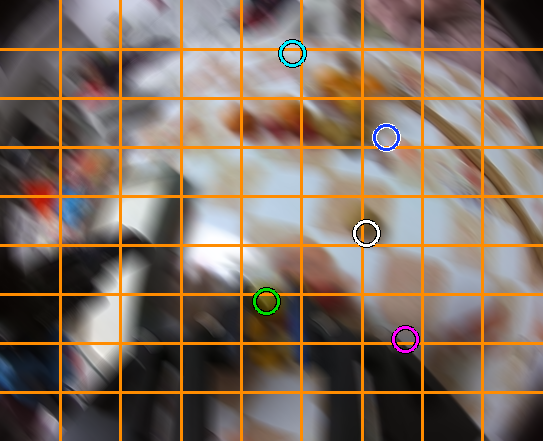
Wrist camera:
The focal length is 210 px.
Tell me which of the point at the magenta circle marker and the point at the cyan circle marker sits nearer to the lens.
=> The point at the magenta circle marker.
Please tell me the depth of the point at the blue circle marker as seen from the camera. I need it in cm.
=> 18.9 cm.
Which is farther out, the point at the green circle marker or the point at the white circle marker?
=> The point at the white circle marker.
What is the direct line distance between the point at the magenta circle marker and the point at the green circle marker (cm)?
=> 12.5 cm.
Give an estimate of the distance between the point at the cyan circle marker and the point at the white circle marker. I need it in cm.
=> 37.7 cm.
